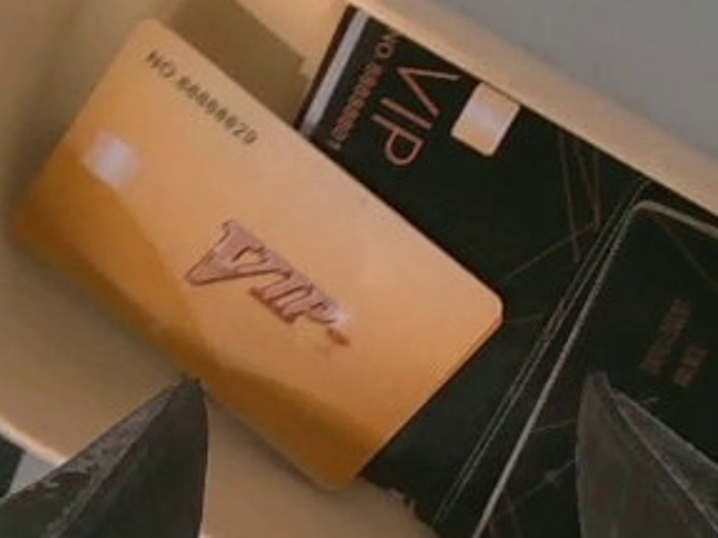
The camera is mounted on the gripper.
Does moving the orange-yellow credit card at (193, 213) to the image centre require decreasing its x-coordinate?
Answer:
no
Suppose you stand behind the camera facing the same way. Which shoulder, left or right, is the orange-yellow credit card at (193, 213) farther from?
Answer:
right
